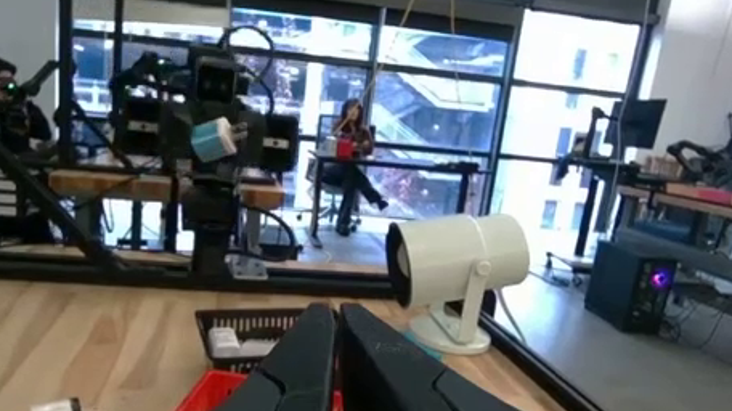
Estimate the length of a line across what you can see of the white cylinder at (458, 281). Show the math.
Physical size ≈ 16.5 cm
Edges: (456, 215), (461, 353)
Apparent size = √((461 - 456)² + (353 - 215)²) = 138 px
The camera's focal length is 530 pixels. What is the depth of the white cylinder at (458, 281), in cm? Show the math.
Distance = focal length · physical size / apparent size = 530 · 16.5 / 138 = 63.4 cm
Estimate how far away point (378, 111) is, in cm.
440.5
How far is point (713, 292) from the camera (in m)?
2.910
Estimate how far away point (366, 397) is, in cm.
8.0
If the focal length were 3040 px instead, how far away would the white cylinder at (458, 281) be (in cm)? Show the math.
Distance = focal length · physical size / apparent size = 3040 · 16.5 / 138 = 363.5 cm
